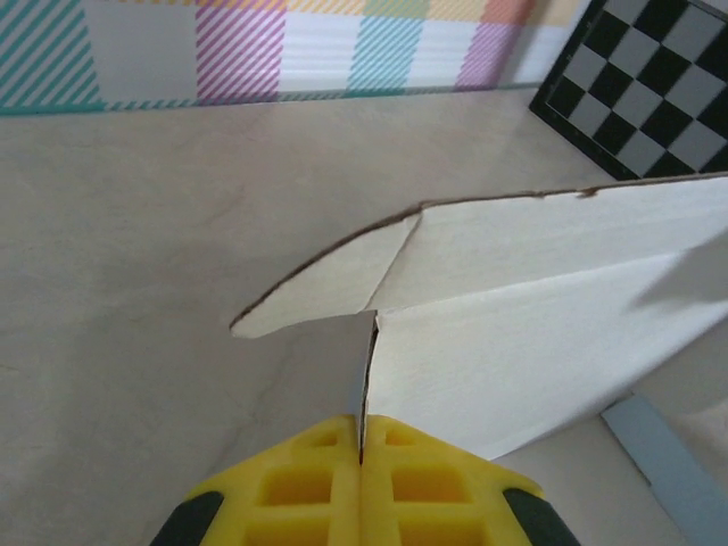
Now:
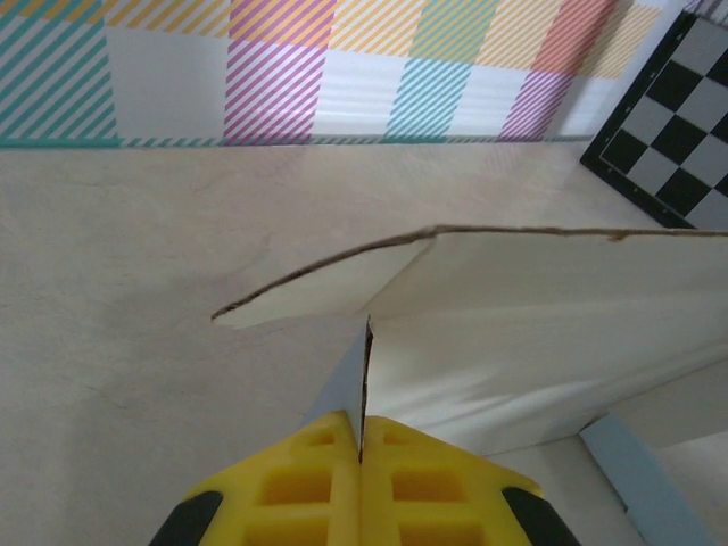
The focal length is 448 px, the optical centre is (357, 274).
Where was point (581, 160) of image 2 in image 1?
[530, 107]
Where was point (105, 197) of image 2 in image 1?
[98, 156]
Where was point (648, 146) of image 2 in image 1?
[586, 91]
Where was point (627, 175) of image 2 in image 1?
[569, 120]
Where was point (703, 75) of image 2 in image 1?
[630, 25]
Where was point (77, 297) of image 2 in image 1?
[88, 240]
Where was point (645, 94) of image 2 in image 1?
[582, 43]
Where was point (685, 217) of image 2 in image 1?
[617, 157]
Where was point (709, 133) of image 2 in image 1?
[635, 79]
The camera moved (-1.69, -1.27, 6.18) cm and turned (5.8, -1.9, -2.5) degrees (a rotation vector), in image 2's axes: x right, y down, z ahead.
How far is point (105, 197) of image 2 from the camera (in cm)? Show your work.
Match in image 1: (98, 156)
Lens distortion: small
Corrected for the turn = (98, 156) rotated by (-5.8, 1.9, 2.5) degrees = (127, 195)
Parallax in x = 127 − 105 = 22 px
Pixels from centre = 127 − 357 = -230 px
Depth = (focal length × move right − pixels from centre × move ahead) ÷ parallax = (448 × (-1.69) − (-230) × 6.18) ÷ 22 = (-757.12 − (-1421.4)) ÷ 22 = 664.28 ÷ 22 = 30.2 cm
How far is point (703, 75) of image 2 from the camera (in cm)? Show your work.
Match in image 1: (630, 25)
Lens distortion: small
Corrected for the turn = (630, 25) rotated by (-5.8, 1.9, 2.5) degrees = (646, 89)
Parallax in x = 646 − 703 = -57 px
Pixels from centre = 646 − 357 = 289 px
Depth = (focal length × move right − pixels from centre × move ahead) ÷ parallax = (448 × (-1.69) − 289 × 6.18) ÷ (-57) = (-757.12 − 1786.02) ÷ (-57) = -2543.14 ÷ (-57) = 44.6 cm
